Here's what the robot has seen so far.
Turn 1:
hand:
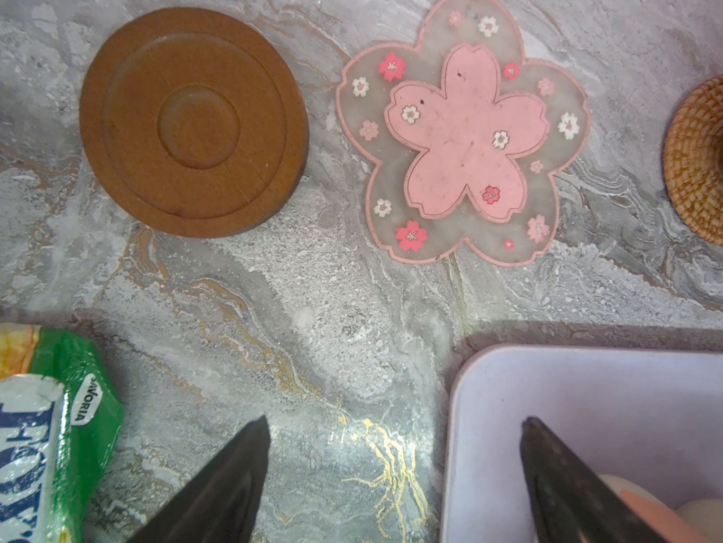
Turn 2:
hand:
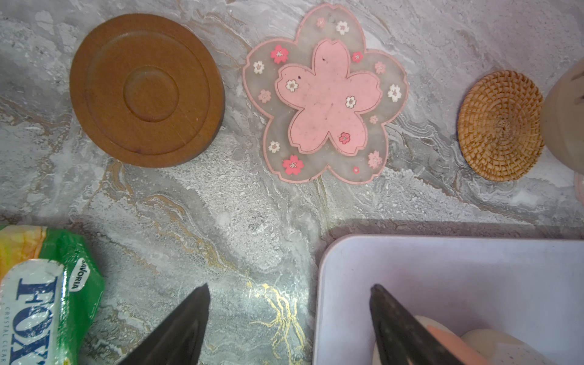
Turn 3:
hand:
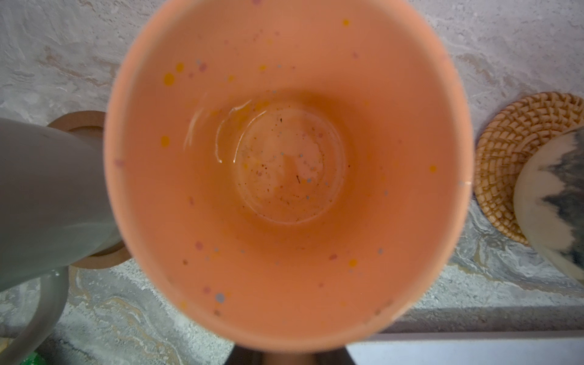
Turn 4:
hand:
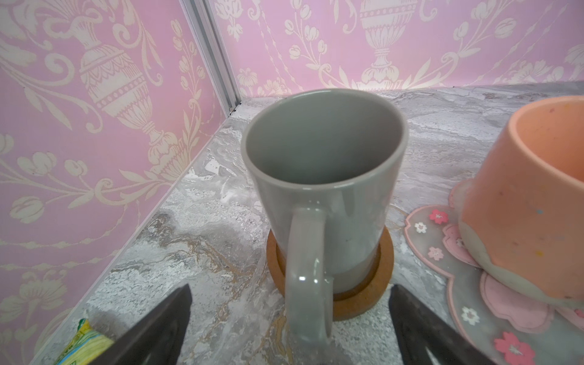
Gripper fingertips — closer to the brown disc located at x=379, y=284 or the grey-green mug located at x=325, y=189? The grey-green mug.
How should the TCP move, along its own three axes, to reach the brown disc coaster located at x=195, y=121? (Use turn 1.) 10.4 centimetres left, 7.0 centimetres up, 11.7 centimetres forward.
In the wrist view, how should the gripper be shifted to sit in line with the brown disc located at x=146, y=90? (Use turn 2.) 11.3 centimetres left, 7.4 centimetres up.
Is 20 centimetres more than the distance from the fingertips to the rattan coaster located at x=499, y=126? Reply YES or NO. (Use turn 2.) NO.
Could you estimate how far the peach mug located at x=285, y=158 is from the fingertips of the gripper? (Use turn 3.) About 7.4 centimetres.
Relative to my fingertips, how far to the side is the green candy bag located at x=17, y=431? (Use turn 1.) 17.6 centimetres left.
